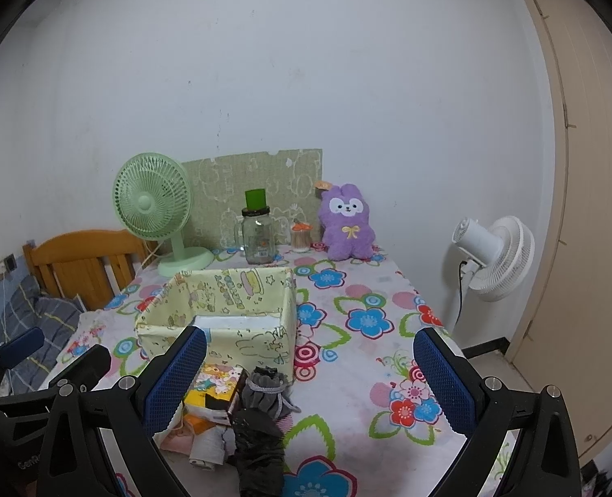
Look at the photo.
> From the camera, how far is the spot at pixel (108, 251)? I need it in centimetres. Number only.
71
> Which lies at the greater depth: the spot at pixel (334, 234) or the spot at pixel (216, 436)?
spot at pixel (334, 234)
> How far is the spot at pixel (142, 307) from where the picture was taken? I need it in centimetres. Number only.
46
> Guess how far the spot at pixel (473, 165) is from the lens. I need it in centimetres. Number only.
71
